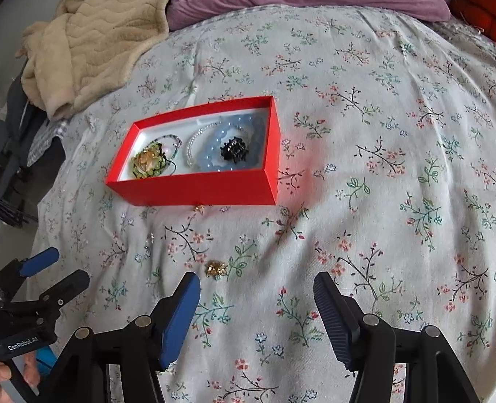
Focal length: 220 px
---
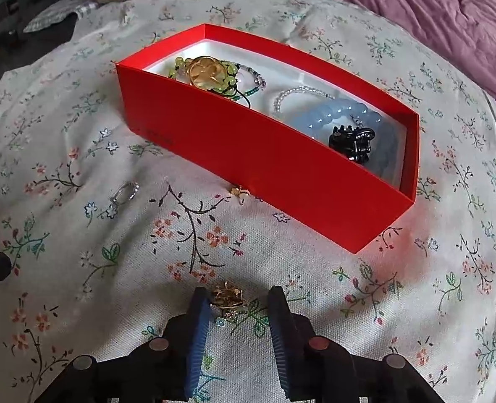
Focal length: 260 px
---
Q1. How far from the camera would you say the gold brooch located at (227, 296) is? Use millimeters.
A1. about 119 mm

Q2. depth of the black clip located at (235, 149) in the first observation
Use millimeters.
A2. about 195 mm

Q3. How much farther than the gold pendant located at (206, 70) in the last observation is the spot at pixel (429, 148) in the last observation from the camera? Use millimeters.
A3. about 55 mm

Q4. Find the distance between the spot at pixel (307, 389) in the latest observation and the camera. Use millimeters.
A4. about 58 mm

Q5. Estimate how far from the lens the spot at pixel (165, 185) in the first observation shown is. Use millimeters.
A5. about 203 mm

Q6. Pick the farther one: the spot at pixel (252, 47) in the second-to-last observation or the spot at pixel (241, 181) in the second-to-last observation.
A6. the spot at pixel (252, 47) in the second-to-last observation

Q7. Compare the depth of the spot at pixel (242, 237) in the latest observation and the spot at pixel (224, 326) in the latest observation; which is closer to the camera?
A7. the spot at pixel (224, 326) in the latest observation

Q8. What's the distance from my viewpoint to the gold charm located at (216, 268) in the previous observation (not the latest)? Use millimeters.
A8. about 197 mm

